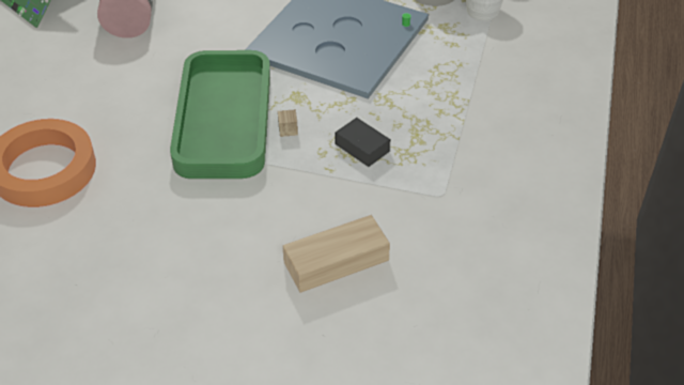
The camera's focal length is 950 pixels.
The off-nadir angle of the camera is 43 degrees.
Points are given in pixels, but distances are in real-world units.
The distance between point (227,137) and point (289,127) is 6.9 cm.
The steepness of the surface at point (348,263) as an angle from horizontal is 89 degrees.
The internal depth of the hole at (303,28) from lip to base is 0.3 cm.
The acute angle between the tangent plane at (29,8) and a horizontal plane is 46 degrees.
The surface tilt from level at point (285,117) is 1 degree.
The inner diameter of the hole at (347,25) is 3.6 cm.
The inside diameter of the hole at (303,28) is 2.7 cm.
